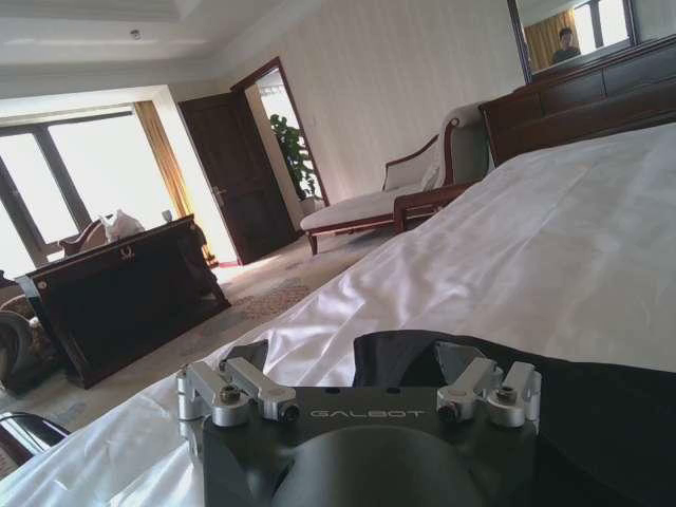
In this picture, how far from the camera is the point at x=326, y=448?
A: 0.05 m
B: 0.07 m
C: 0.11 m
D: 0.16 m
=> C: 0.11 m
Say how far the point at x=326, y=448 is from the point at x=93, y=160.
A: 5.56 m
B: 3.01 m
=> A: 5.56 m
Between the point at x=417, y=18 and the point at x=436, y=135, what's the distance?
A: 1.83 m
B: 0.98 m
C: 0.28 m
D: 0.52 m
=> B: 0.98 m
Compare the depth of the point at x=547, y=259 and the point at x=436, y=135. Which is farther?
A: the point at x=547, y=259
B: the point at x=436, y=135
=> B: the point at x=436, y=135
